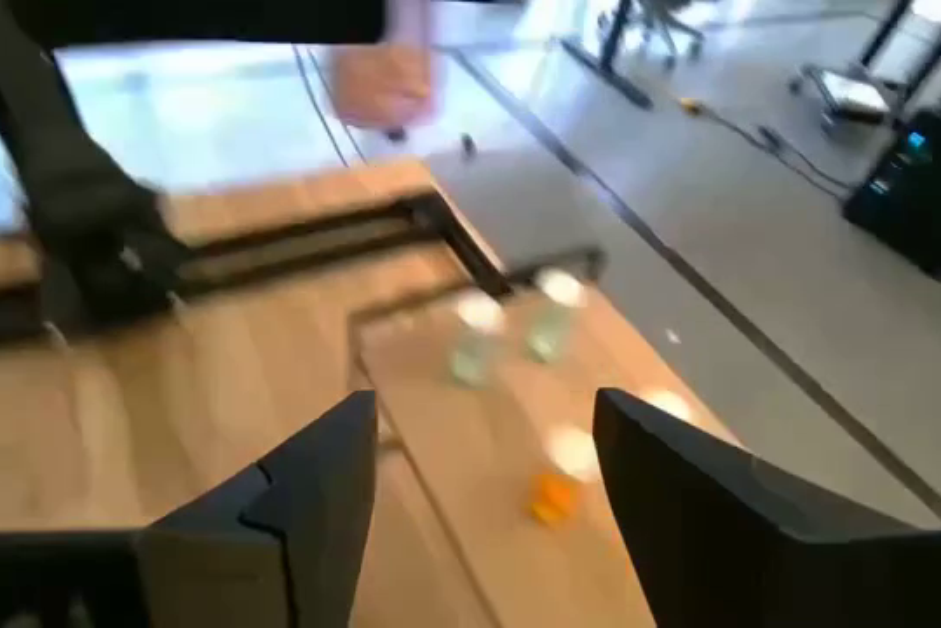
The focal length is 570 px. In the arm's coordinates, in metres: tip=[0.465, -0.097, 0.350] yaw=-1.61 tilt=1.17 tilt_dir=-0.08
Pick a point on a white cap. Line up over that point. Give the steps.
White cap: pixel (478, 307)
Going straight down, the gripper lands: below the image
Offset right in the image ≈ 0.024 m
Offset up in the image ≈ 0.178 m
Image right, in the arm's axes = (cos(yaw), sin(yaw)) = (cos(-1.61), sin(-1.61)) = (-0.039, -0.999)
Image up, in the arm's axes = (-sin(yaw), cos(yaw)) = (0.999, -0.039)
Move = offset right × image right + offset up × image up = 0.024 × (-0.039, -0.999) + 0.178 × (0.999, -0.039) = (0.177, -0.031) m
New position = tip + move = (0.465, -0.097) + (0.177, -0.031) = (0.642, -0.128) m
Distance to move = √(0.177² + (-0.031)²) = 0.180 m
Lined up before moving (within 0.02 m)? 0.180 ≥ 0.02, so no
